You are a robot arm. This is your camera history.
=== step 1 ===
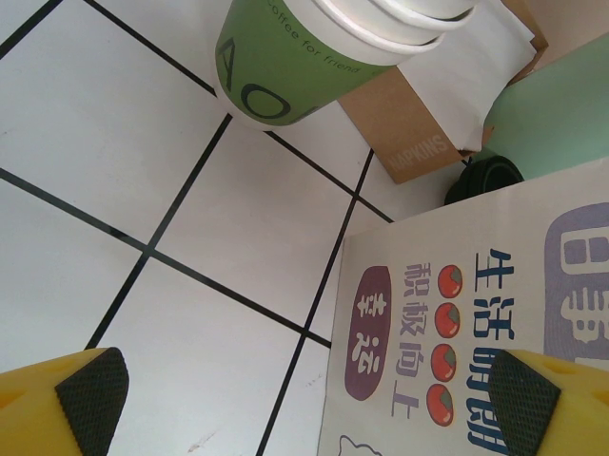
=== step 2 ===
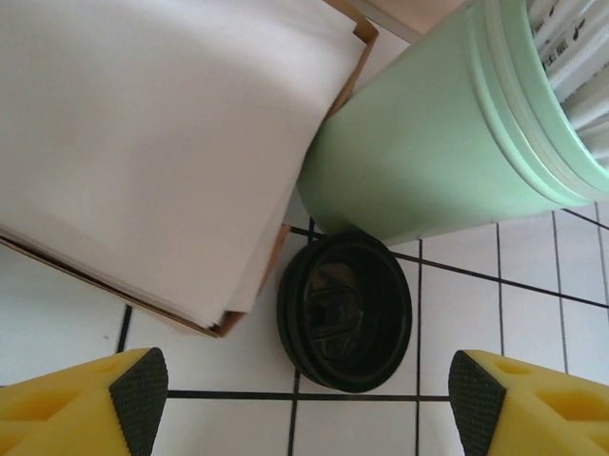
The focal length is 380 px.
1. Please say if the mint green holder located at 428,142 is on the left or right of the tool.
Right, that's it.
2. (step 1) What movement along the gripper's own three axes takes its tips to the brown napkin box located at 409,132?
That's 0.068 meters right, 0.020 meters up and 0.183 meters forward.
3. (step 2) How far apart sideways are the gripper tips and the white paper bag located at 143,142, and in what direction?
0.071 meters left to line up with the white paper bag located at 143,142.
